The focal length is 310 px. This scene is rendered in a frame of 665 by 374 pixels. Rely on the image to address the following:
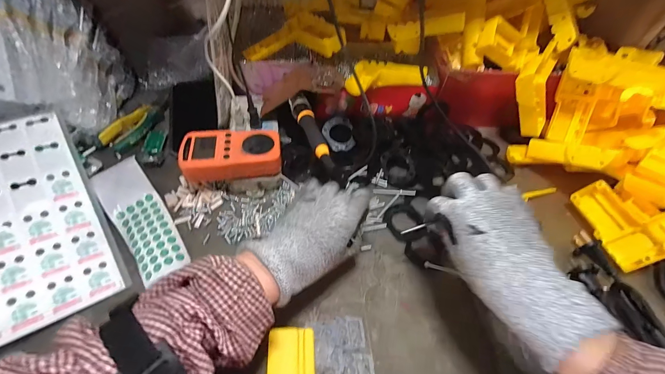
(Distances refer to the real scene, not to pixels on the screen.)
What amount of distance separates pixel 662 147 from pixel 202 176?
0.629m

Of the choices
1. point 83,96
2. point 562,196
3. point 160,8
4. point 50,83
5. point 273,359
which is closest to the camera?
point 273,359

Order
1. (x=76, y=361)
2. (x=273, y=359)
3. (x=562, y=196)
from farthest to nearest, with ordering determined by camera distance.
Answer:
(x=562, y=196) > (x=273, y=359) > (x=76, y=361)

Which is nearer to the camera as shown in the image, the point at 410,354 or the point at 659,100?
the point at 410,354

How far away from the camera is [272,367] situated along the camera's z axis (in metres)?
0.293

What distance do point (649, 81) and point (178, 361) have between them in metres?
0.606

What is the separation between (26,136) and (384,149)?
471mm

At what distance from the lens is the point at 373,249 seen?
408 mm

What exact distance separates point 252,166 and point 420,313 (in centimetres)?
27.4

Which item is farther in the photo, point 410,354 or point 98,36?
point 98,36

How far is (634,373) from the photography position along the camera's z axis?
190 millimetres

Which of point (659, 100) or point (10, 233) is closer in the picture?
point (10, 233)

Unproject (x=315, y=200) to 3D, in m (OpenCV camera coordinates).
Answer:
(-0.018, 0.015, 0.330)

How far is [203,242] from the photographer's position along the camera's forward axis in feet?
1.302

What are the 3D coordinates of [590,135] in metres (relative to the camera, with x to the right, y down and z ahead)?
(0.418, -0.083, 0.504)

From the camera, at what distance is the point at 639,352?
0.195 metres

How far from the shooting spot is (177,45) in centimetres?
56.8

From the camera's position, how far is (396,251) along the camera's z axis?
407 millimetres

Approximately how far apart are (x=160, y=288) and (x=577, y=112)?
614 mm

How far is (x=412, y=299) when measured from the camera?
36.8 cm

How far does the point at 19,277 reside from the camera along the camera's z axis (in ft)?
1.069

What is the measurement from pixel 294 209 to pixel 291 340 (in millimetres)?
130

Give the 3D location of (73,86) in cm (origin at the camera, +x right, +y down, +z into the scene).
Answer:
(-34.6, -13.5, 41.6)
